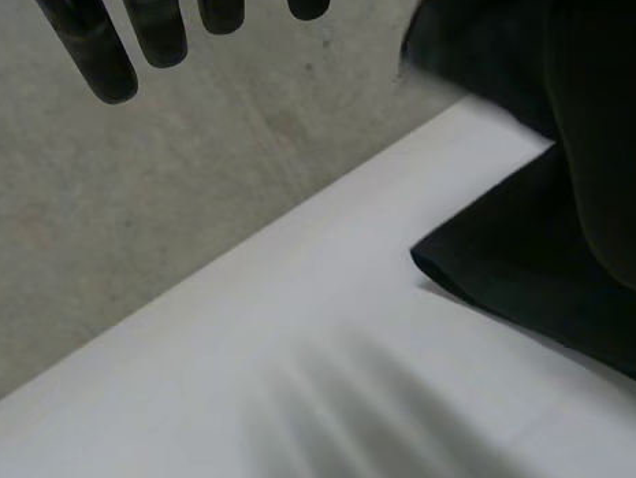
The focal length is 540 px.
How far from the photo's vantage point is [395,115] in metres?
0.771

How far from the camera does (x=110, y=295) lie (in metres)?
0.685

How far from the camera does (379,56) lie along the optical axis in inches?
29.48

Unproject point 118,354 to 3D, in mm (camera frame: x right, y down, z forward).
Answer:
(-216, 124, 587)

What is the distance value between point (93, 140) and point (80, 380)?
28.0 centimetres

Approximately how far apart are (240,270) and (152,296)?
0.146 meters

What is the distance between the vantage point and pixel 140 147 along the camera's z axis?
0.667m

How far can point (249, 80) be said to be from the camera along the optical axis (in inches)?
27.40

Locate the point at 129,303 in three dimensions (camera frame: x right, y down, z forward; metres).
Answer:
(-0.242, 0.082, 0.694)

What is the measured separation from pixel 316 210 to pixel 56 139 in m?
0.324

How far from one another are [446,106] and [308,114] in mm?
217

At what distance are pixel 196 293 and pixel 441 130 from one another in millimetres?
392

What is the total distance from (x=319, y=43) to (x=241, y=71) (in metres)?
0.115

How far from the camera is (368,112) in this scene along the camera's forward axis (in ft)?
2.485

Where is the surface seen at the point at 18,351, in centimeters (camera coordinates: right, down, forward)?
(-36.6, 13.7, 66.1)

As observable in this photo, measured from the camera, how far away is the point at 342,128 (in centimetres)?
74.8

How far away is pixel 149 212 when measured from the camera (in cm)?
68.4

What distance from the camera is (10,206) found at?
631 mm
